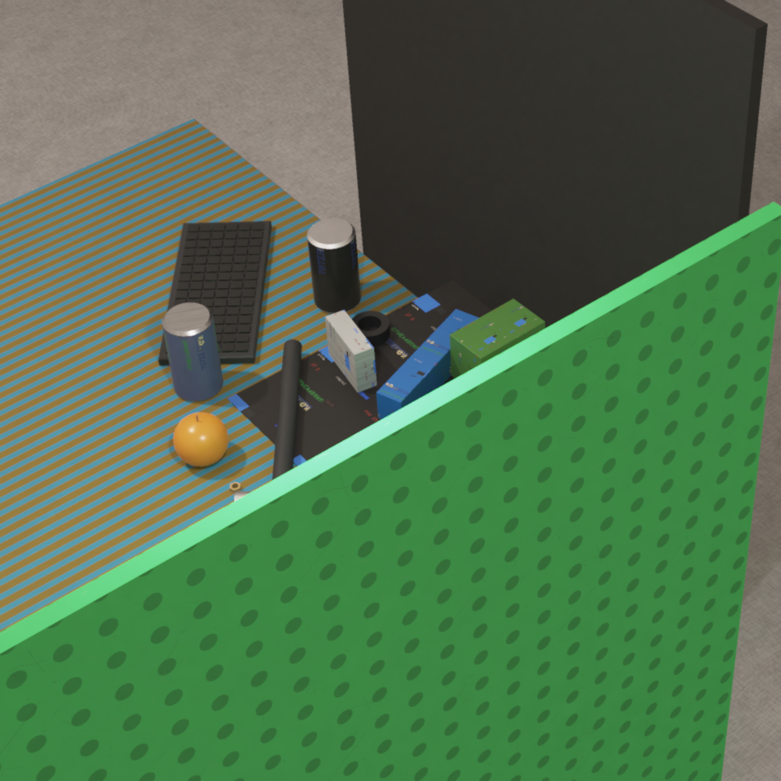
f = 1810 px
| the box near x=351, y=351 z-depth | 2.35 meters |
| d(the can near x=334, y=265, the box near x=351, y=351) | 0.16 meters |
| measured depth of the can near x=334, y=265 | 2.45 meters |
| the keyboard near x=224, y=282 observed depth | 2.55 meters |
